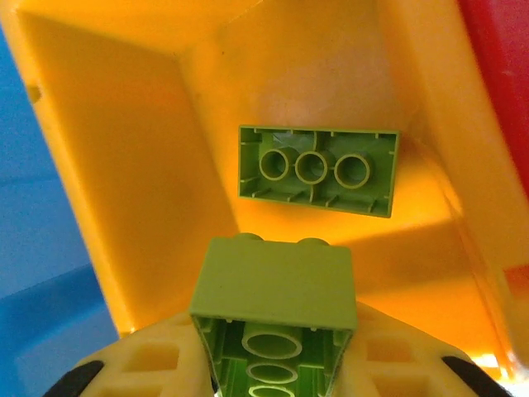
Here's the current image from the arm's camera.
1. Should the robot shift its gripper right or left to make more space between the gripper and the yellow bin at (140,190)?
Right.
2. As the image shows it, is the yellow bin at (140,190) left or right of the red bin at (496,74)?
Left.
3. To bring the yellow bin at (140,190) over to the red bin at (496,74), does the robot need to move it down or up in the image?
Up.
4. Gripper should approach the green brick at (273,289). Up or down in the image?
Up.
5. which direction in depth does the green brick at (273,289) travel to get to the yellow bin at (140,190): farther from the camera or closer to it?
Farther.
